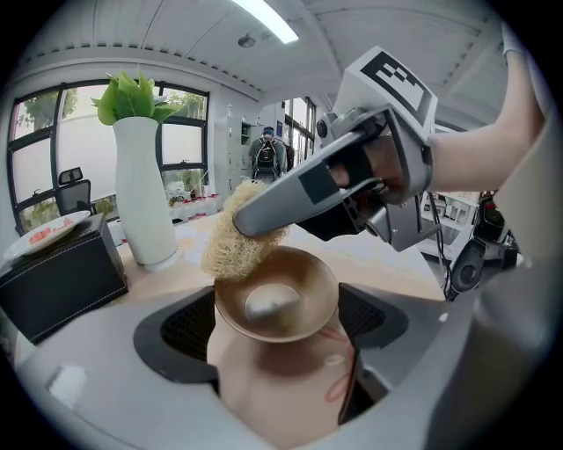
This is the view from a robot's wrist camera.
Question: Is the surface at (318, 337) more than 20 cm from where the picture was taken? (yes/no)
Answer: No.

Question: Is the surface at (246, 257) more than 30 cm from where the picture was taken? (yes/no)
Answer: No.

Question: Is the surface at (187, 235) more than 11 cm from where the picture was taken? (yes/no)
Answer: Yes.

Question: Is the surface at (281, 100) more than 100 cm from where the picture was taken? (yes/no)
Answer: Yes.

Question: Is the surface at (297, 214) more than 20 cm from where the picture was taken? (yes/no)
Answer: No.

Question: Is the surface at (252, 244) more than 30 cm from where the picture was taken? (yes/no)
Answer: No.

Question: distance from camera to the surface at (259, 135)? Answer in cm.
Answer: 230.2 cm.

